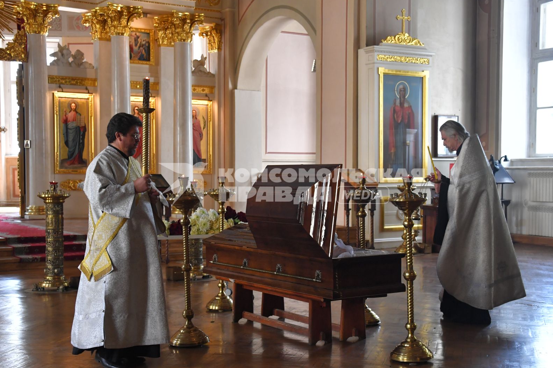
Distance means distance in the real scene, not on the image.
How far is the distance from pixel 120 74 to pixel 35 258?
4.39 m

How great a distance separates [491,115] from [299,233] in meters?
8.12

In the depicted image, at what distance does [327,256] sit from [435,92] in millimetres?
7617

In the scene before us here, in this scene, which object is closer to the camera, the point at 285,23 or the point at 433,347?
the point at 433,347

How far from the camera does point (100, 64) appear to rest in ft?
43.8

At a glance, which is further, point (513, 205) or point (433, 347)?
point (513, 205)

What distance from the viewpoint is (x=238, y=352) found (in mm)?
5082

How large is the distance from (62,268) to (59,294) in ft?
1.53

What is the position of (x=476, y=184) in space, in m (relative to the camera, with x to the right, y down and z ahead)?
(1.70, 0.00, 5.98)

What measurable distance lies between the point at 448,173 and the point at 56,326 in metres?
8.19

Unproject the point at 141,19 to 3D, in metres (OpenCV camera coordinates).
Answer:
(-2.63, -3.21, 13.82)

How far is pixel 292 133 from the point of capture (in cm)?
1630

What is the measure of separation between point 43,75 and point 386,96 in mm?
6251

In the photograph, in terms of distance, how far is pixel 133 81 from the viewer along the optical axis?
45.3 ft

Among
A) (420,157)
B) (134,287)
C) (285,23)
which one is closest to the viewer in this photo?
(134,287)

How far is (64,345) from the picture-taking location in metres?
5.32

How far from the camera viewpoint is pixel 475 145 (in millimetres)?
6057

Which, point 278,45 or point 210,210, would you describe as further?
point 278,45

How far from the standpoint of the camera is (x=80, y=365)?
15.7 feet

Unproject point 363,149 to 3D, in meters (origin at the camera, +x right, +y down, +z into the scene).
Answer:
(1.35, -0.54, 11.00)

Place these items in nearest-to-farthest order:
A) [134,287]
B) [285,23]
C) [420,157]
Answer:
[134,287] → [420,157] → [285,23]

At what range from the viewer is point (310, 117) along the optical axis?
16506mm

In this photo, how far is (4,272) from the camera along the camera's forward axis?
29.9 ft
